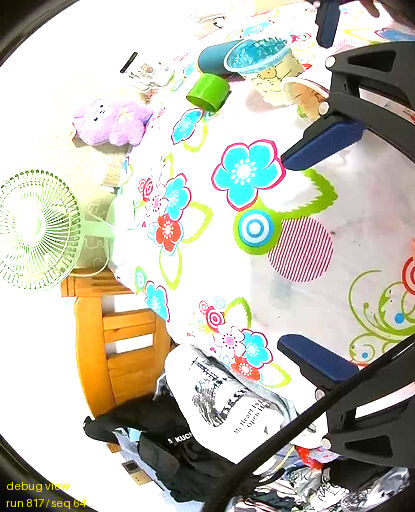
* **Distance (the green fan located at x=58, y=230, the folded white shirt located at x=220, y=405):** 42.9 cm
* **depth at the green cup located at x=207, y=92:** 19.9 cm
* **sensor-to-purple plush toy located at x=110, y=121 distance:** 33.2 cm
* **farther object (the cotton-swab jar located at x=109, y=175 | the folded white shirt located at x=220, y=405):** the cotton-swab jar
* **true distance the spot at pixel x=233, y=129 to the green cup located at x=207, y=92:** 7.0 cm
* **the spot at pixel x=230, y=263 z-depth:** 21.2 cm
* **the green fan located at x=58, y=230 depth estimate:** 23.2 cm
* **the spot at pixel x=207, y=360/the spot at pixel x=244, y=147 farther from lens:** the spot at pixel x=207, y=360
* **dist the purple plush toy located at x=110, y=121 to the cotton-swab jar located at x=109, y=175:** 14.4 cm
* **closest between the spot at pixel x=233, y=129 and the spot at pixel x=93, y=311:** the spot at pixel x=233, y=129
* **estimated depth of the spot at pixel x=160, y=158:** 30.3 cm
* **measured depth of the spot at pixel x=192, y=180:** 26.0 cm
